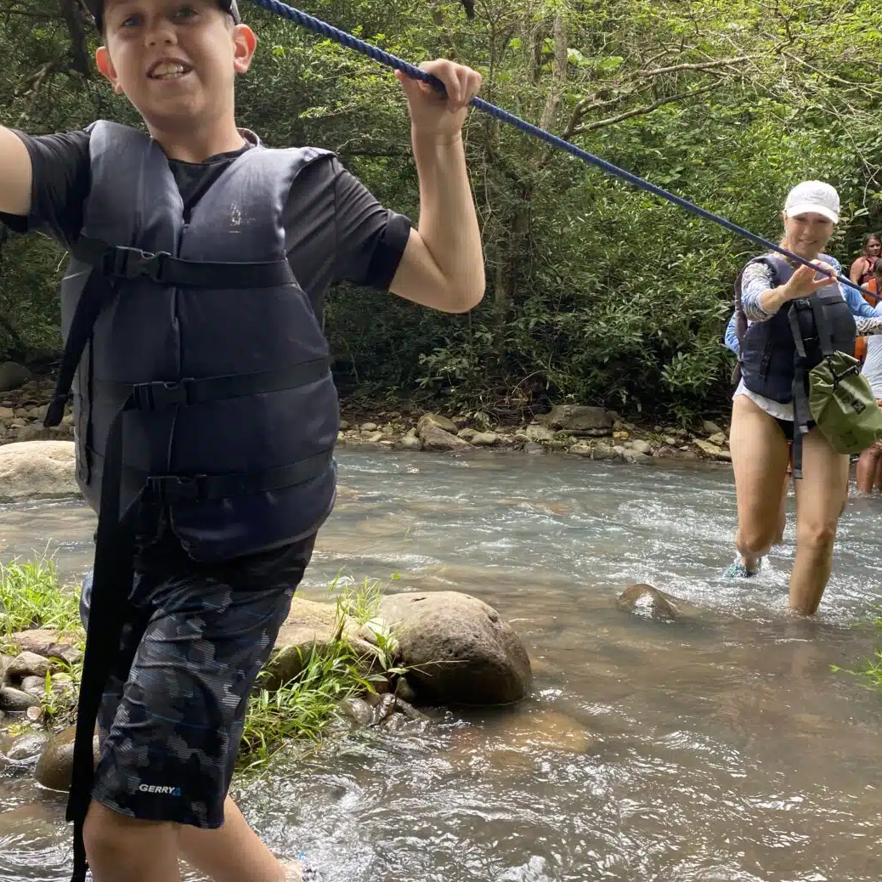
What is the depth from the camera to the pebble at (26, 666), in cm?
354.9
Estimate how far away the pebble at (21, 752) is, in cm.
305.9
